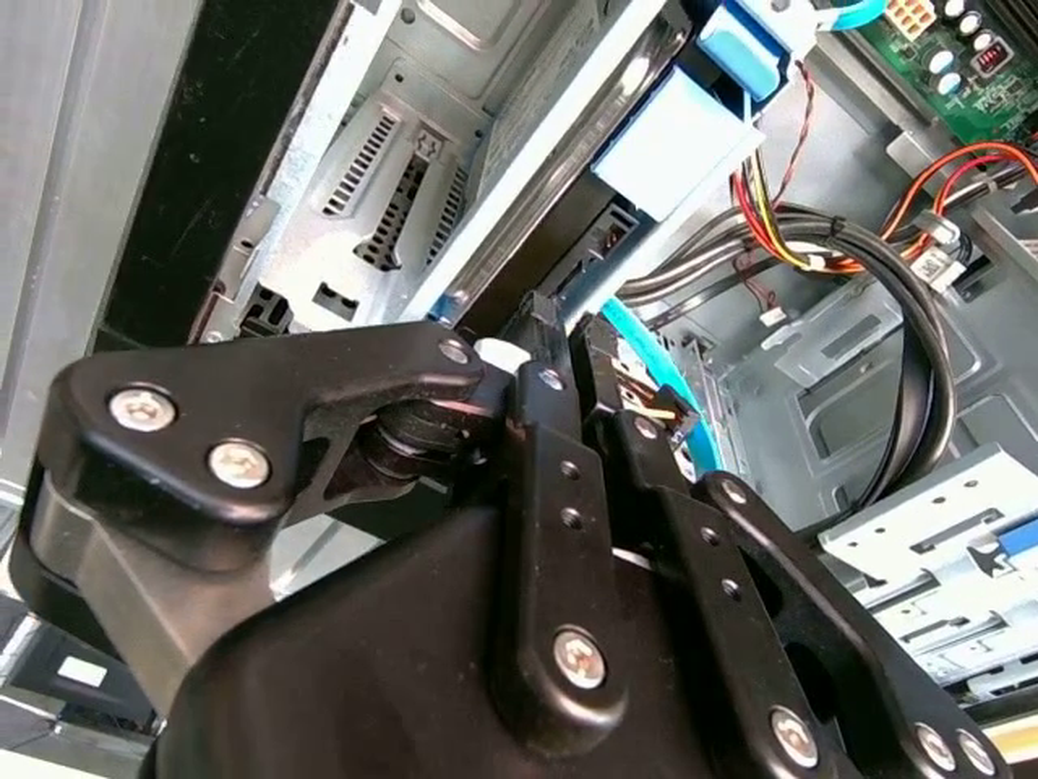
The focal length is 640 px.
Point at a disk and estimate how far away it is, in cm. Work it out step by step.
Location: (678, 154)
Edge pixels: (633, 203), (717, 102)
Size in the image = sqrt((717 - 633)^2 + (203 - 102)^2) = 131 px
Physical size ≈ 2.6 cm
Depth = focal length * physical size / size in the image = 640 * 2.6 / 131 = 12.7 cm
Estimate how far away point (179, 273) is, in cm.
14.2
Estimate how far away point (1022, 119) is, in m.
0.255
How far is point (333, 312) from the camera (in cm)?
18.0
